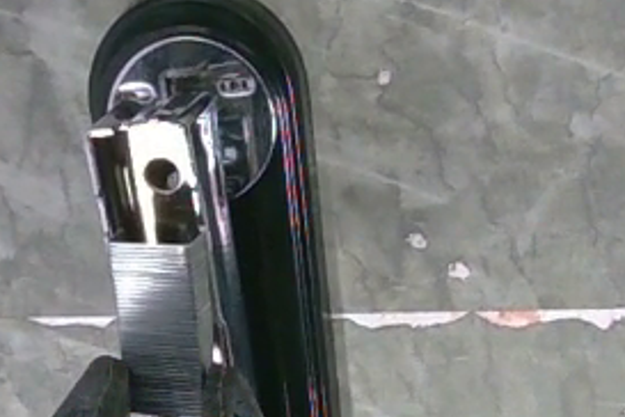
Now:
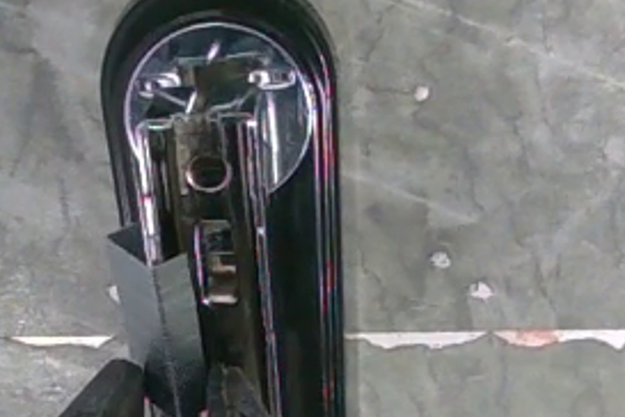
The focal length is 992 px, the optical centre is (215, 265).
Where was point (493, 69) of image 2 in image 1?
[450, 51]
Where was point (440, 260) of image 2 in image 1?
[416, 240]
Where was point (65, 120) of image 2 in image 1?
[62, 115]
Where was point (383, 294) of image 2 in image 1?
[364, 275]
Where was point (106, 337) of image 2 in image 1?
[110, 319]
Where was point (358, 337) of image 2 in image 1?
[343, 318]
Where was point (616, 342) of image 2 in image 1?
[601, 322]
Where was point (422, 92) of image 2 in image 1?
[384, 77]
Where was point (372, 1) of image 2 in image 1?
out of view
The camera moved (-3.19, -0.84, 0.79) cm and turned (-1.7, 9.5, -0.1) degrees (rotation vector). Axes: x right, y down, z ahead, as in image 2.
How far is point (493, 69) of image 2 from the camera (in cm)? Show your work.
Match in image 1: (450, 51)
Lens distortion: small
With the camera's turn undone = (450, 51) rotated by (1.7, -9.5, 0.1) degrees = (283, 26)
Parallax in x = 283 − 493 = -210 px
Pixels from centre = 283 − 215 = 68 px
Depth = (focal length × move right − pixels from centre × move ahead) ÷ parallax = (992 × (-3.19) − 68 × 0.79) ÷ (-210) = (-3164.48 − 53.72) ÷ (-210) = -3218.2 ÷ (-210) = 15.3 cm
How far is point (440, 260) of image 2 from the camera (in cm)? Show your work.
Match in image 1: (416, 240)
Lens distortion: small
With the camera's turn undone = (416, 240) rotated by (1.7, -9.5, 0.1) degrees = (249, 211)
Parallax in x = 249 − 440 = -191 px
Pixels from centre = 249 − 215 = 34 px
Depth = (focal length × move right − pixels from centre × move ahead) ÷ parallax = (992 × (-3.19) − 34 × 0.79) ÷ (-191) = (-3164.48 − 26.86) ÷ (-191) = -3191.34 ÷ (-191) = 16.7 cm
